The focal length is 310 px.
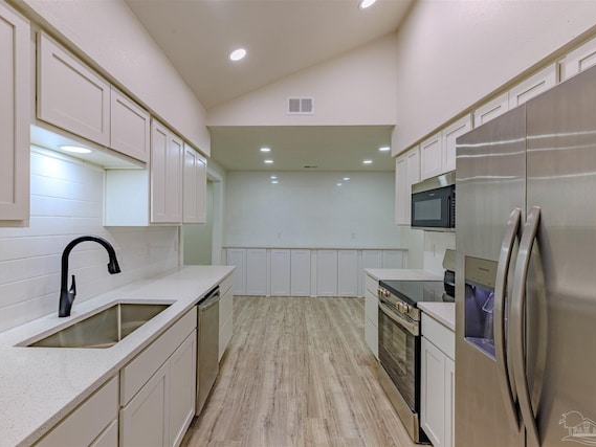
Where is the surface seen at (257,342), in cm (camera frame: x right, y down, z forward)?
(-49, 142, 361)

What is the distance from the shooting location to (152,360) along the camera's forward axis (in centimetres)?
137

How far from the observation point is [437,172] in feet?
8.45

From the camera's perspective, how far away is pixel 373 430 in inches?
83.8

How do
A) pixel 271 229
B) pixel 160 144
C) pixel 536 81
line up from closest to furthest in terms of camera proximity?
1. pixel 536 81
2. pixel 160 144
3. pixel 271 229

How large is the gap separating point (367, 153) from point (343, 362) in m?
2.93

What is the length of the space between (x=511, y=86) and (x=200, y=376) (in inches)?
103

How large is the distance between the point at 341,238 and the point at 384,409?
4083mm

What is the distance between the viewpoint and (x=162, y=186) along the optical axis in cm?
232

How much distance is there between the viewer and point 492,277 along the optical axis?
3.59 feet

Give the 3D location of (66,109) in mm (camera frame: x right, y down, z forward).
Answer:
(-993, -488, 1261)

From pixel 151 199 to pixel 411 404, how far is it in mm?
2246

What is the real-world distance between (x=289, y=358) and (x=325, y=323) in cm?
125

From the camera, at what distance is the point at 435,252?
3328 millimetres

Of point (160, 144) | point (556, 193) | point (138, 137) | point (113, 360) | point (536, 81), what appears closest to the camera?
point (556, 193)

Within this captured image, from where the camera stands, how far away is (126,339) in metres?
1.27

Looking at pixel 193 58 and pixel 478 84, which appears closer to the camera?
pixel 478 84

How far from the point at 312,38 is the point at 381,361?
2939mm

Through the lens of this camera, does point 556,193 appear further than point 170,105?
No

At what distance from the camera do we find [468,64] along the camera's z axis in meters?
2.10

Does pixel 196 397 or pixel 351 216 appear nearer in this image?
pixel 196 397

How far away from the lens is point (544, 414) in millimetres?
829

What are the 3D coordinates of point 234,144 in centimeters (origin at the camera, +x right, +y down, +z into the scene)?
(-89, -108, 416)
